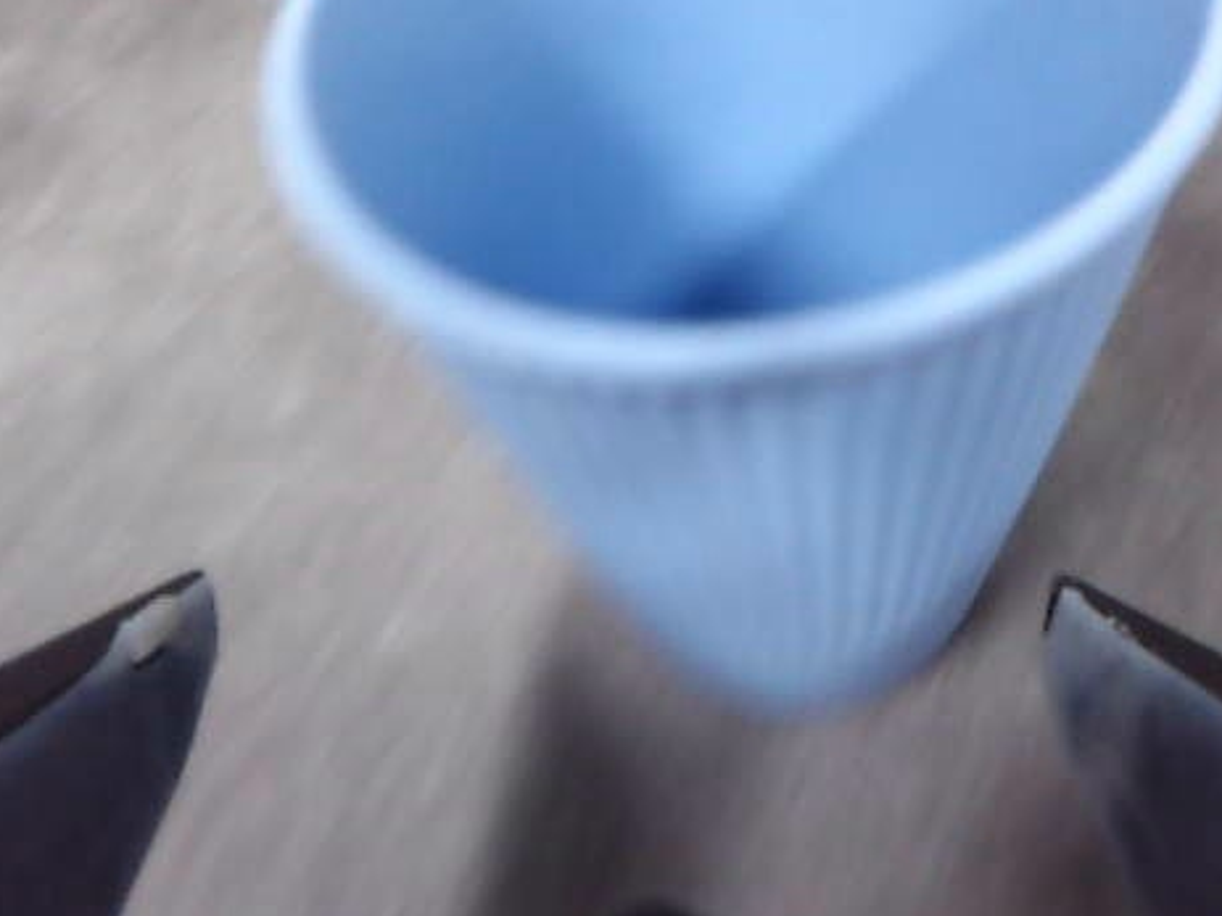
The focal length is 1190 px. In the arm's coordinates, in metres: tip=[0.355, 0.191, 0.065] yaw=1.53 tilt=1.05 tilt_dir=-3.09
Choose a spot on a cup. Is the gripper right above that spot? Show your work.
Cup: pixel (774, 273)
Spot straight below the gripper: (634, 603)
Error right in the image ≈ 0.019 m
Error up in the image ≈ 0.056 m
Image right, in the arm's axes = (cos(yaw), sin(yaw)) = (cos(1.53), sin(1.53)) = (0.041, 0.999)
Image up, in the arm's axes = (-sin(yaw), cos(yaw)) = (-0.999, 0.041)
Move = error right × image right + error up × image up = 0.019 × (0.041, 0.999) + 0.056 × (-0.999, 0.041) = (-0.055, 0.021) m
New position = tip + move = (0.355, 0.191) + (-0.055, 0.021) = (0.300, 0.212) m
Distance to move = √((-0.055)² + 0.021²) = 0.059 m
Lined up (within 0.02 m)? 0.059 ≥ 0.02, so no
